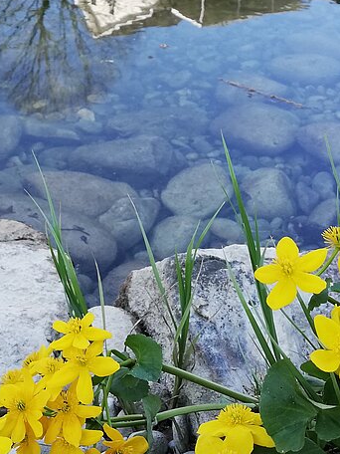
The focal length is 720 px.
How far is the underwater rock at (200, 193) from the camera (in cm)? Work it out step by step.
Opposite edges: (161, 191), (231, 191)
True size ≈ 11.5 cm
Size in pixels = 231 - 161 = 70 px
Depth = focal length × true size / size in pixels = 720 × 11.5 / 70 = 118.3 cm
